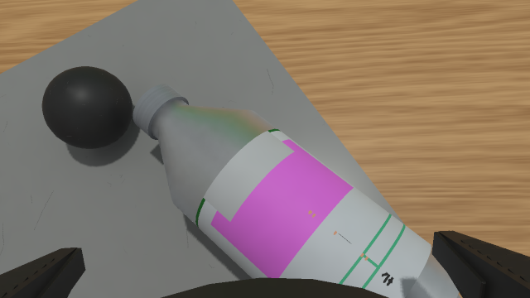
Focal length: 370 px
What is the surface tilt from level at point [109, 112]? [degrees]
63
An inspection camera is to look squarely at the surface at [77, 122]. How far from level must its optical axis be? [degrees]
40
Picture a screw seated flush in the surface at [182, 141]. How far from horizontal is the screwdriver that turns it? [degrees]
57
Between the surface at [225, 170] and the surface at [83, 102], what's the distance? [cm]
10.0
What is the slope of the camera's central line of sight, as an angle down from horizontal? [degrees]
68
